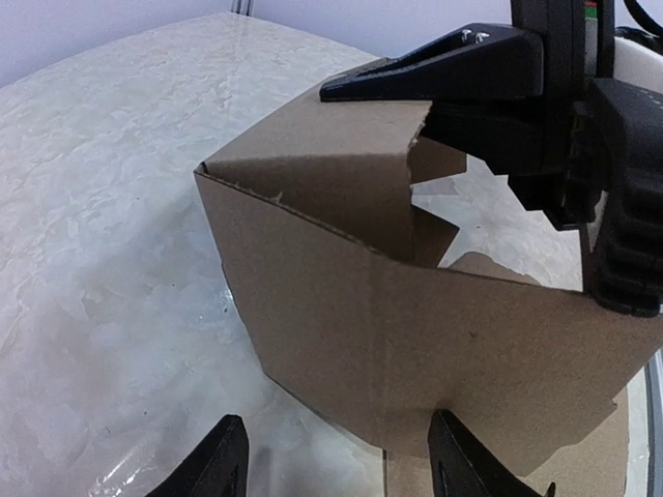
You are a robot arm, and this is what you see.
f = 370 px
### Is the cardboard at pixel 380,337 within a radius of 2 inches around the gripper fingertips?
yes

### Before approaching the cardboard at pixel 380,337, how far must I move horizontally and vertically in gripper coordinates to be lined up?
right by 0.4 inches, then up by 1.1 inches

